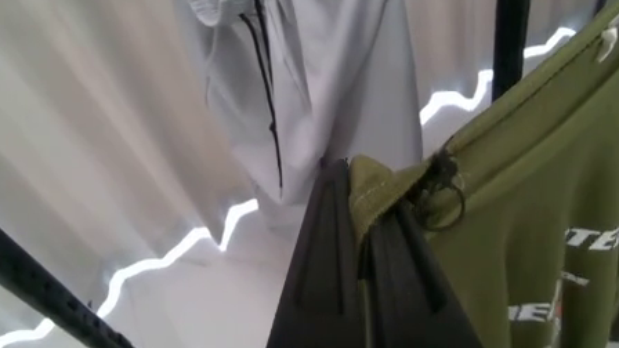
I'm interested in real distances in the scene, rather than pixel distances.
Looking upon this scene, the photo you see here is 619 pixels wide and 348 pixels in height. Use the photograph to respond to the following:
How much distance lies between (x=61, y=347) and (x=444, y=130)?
4.412 ft

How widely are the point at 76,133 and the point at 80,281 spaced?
1.503 feet

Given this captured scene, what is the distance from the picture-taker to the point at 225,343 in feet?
3.698

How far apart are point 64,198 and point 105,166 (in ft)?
0.429

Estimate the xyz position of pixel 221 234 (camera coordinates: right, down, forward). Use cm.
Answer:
(-27.3, 18.8, 139.4)

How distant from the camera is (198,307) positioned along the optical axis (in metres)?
1.224

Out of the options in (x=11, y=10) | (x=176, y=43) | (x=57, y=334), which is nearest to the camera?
(x=11, y=10)

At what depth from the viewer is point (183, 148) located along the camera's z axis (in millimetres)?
1208

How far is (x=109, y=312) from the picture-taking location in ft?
4.206

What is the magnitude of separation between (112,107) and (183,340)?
0.617 meters

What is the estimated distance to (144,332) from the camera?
1208mm

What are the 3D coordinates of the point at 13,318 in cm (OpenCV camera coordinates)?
(-82.0, 40.0, 122.2)

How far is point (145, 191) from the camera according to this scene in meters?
1.228

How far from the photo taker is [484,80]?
1.640m

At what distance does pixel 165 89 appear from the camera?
1095 mm

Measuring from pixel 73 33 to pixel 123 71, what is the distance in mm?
125

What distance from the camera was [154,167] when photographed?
1.197 metres

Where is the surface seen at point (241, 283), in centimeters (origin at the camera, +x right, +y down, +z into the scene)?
(-19.2, 30.9, 124.9)

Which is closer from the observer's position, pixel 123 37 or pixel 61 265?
pixel 123 37

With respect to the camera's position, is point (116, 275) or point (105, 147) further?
point (116, 275)

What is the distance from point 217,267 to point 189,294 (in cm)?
11.0

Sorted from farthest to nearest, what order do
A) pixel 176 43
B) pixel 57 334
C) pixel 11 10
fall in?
pixel 57 334 > pixel 176 43 > pixel 11 10

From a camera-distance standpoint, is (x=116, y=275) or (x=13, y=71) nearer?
(x=13, y=71)
